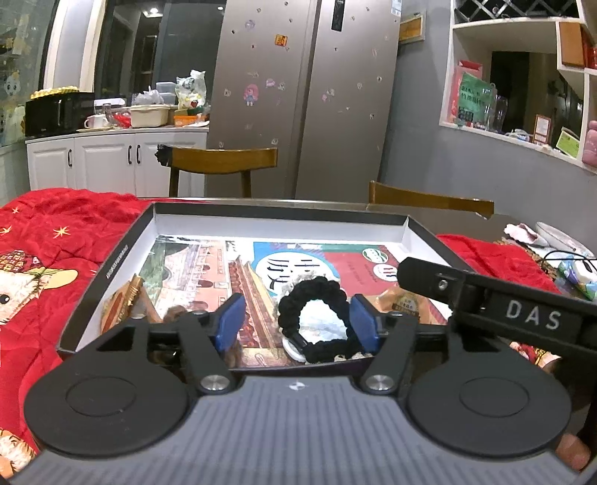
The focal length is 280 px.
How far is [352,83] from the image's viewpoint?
4.170ft

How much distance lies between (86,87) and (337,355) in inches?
94.61

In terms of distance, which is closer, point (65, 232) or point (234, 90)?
point (65, 232)

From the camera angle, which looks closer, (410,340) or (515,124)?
(410,340)

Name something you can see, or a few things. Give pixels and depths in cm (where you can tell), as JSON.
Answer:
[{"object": "red blanket", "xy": [56, 239]}, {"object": "basin", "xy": [149, 115], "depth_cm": 144.8}, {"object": "mug", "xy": [96, 121], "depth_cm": 136.3}, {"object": "black microwave", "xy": [58, 112]}, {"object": "steel two-door fridge", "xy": [299, 101], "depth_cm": 125.3}]

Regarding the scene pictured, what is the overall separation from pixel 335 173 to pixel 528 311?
4.728 feet

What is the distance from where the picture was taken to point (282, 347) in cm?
17.7

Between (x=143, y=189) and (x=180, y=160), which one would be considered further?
(x=143, y=189)

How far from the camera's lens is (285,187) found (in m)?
1.420

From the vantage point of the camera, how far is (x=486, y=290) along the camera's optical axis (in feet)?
0.277

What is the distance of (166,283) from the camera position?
0.718ft

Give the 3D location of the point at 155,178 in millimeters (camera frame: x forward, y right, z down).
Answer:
(1539, -881, -349)

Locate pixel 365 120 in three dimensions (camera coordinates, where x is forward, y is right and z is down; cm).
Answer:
(137.7, 35.1, -61.0)

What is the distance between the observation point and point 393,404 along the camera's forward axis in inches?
1.99

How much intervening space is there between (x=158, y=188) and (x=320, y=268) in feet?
5.276

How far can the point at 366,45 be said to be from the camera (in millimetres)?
1195

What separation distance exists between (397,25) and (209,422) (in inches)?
68.99

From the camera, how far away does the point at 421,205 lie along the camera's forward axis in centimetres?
76.7
